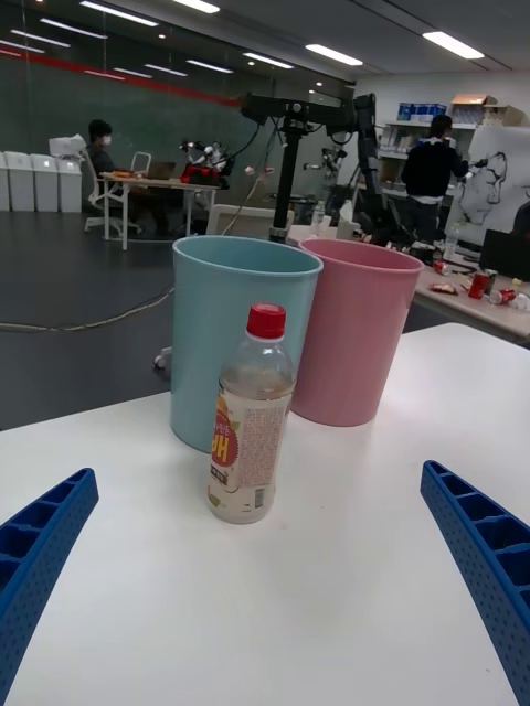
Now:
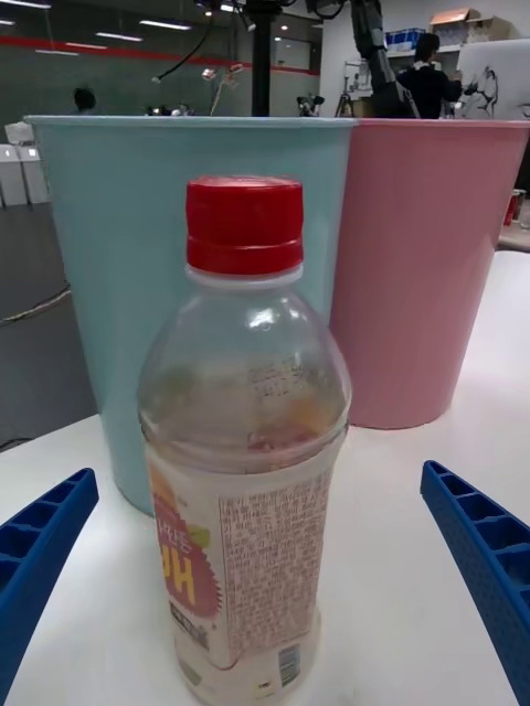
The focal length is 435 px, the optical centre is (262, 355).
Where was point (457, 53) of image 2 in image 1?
[472, 131]
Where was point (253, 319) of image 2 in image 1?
[265, 351]
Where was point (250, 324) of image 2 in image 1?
[263, 353]
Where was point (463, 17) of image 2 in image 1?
[480, 101]
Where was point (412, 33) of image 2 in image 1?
[434, 108]
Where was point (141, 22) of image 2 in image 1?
[188, 61]
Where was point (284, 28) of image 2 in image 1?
[318, 84]
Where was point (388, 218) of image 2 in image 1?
[338, 308]
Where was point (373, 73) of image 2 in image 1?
[368, 184]
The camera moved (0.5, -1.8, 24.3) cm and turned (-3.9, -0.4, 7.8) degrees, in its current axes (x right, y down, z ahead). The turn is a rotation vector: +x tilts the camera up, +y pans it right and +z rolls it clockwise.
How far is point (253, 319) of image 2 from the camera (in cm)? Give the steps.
Match in image 1: (265, 351)
Lens distortion: small
Without the rotation = (265, 351) rotated by (3.9, 0.4, -7.8) degrees = (265, 321)
Disparity in x = 265 - 253 = 12 px
Pixels from centre = 265 - 262 = 3 px
Depth = (focal length * move right - pixels from centre * move ahead) / disparity = (435 * 0.5 - 3 * 24.3) / 12 = (217.5 - 72.9) / 12 = 144.6 / 12 = 12.0 cm
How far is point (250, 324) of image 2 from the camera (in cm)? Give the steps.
Match in image 1: (263, 353)
Lens distortion: small
Without the rotation = (263, 353) rotated by (3.9, 0.4, -7.8) degrees = (264, 323)
Disparity in x = 264 - 250 = 14 px
Pixels from centre = 264 - 262 = 2 px
Depth = (focal length * move right - pixels from centre * move ahead) / disparity = (435 * 0.5 - 2 * 24.3) / 14 = (217.5 - 48.6) / 14 = 168.9 / 14 = 12.1 cm
